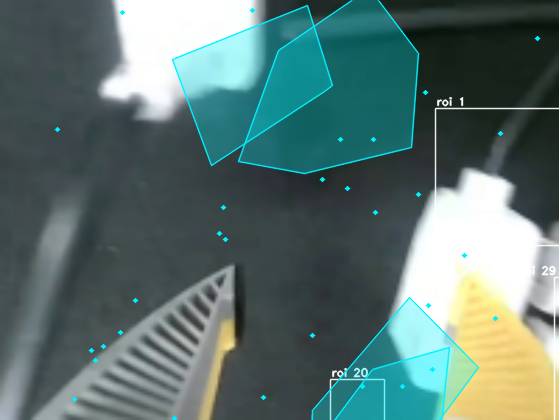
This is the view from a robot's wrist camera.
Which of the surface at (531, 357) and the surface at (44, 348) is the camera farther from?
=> the surface at (44, 348)
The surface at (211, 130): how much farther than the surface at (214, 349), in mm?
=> 33 mm
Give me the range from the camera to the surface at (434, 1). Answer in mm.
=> 128 mm
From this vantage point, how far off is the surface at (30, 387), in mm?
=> 168 mm
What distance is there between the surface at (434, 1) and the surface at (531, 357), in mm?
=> 87 mm
